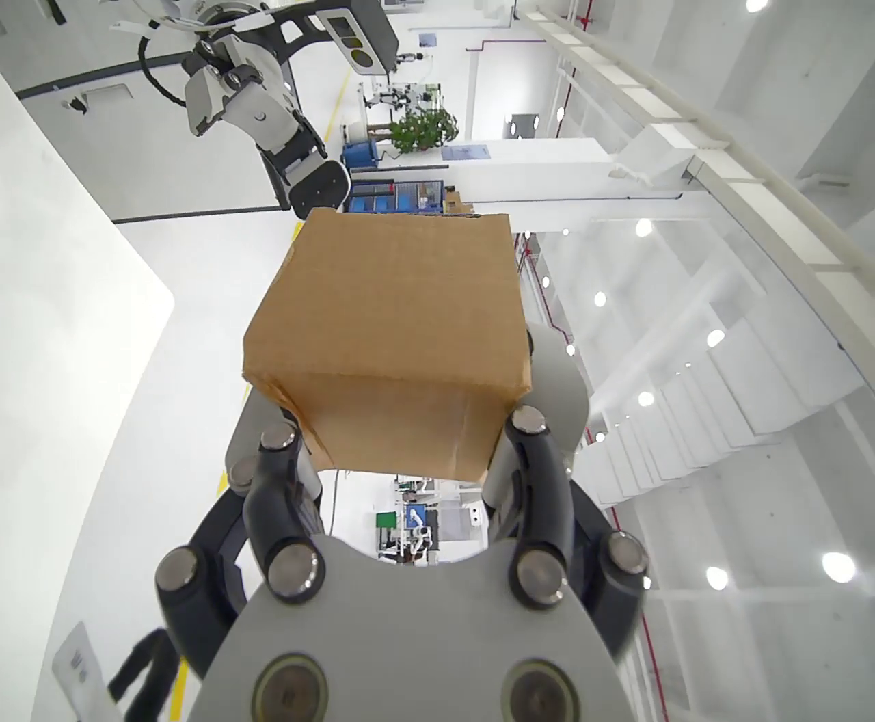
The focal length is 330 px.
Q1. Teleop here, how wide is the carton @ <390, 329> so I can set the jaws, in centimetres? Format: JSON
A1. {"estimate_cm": 7.8}

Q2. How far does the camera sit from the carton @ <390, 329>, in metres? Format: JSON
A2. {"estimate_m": 0.092}

